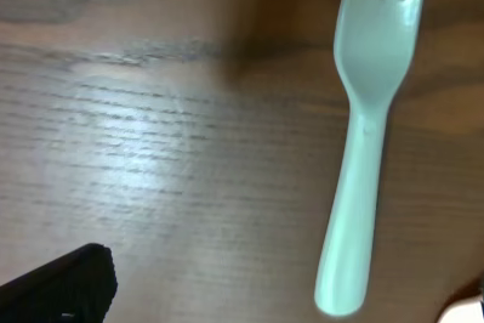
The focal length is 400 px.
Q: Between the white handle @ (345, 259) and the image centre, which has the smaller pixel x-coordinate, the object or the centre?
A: the centre
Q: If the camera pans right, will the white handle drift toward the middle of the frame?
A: yes
